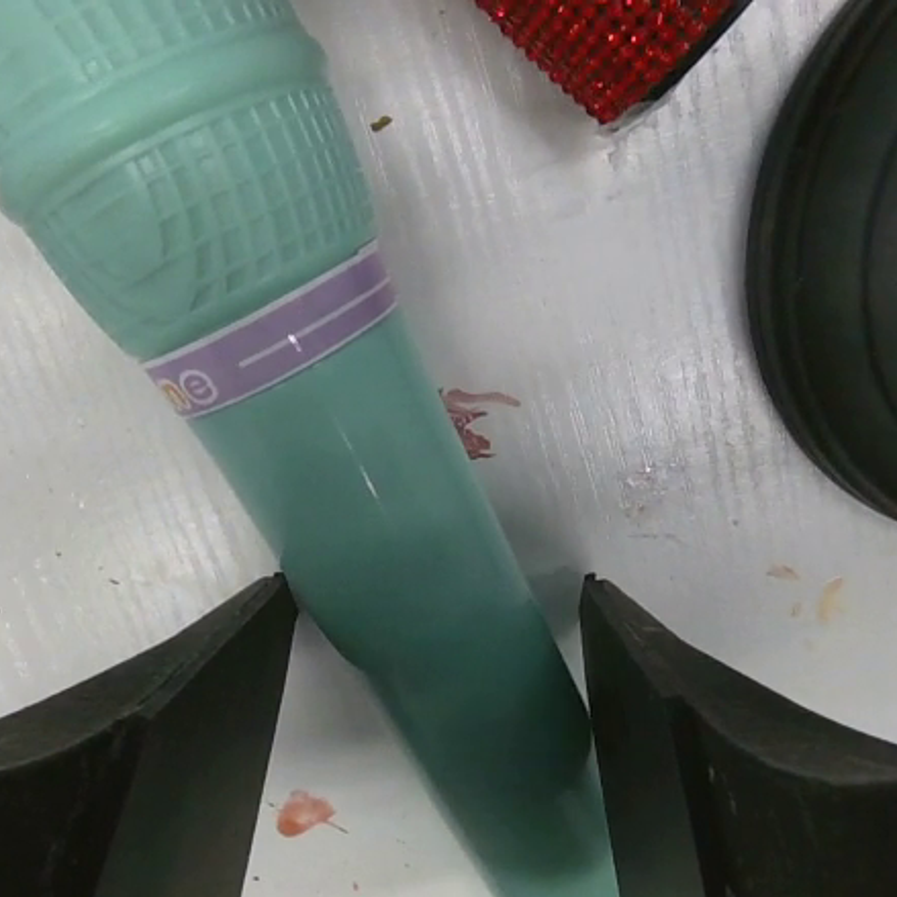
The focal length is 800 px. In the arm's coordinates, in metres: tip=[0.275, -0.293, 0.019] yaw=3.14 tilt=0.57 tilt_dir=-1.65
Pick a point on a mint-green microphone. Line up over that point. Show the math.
Mint-green microphone: pixel (162, 142)
Where the gripper would land: (434, 600)
Gap right in the picture ≈ -0.029 m
Gap up in the picture ≈ 0.074 m
Picture right, in the arm's axes = (cos(yaw), sin(yaw)) = (cos(3.14), sin(3.14)) = (-1.000, 0.002)
Picture up, in the arm's axes = (-sin(yaw), cos(yaw)) = (-0.002, -1.000)
Move = gap right × picture right + gap up × picture up = -0.029 × (-1.000, 0.002) + 0.074 × (-0.002, -1.000) = (0.029, -0.074) m
Goal = tip + move = (0.275, -0.293) + (0.029, -0.074) = (0.304, -0.367) m
Distance to move = √(0.029² + (-0.074)²) = 0.079 m
Lined up before the move (within 0.02 m)? 0.079 ≥ 0.02, so no
